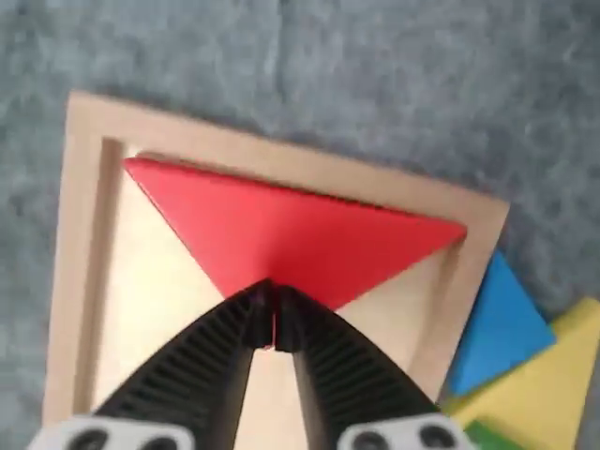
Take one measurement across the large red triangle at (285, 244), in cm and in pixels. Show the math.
Real span ≈ 2.7 cm
Opposite edges: (277, 282), (297, 188)
Apparent span = √((297 - 277)² + (282 - 188)²) = 96 px
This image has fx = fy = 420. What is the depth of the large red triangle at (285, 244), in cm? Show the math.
Distance = focal length · real span / apparent span = 420 · 2.7 / 96 = 11.8 cm
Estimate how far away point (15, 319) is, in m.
0.134
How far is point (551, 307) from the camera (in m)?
0.129
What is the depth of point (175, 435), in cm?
7.1
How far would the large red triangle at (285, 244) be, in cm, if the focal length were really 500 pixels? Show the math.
Distance = focal length · real span / apparent span = 500 · 2.7 / 96 = 14.1 cm
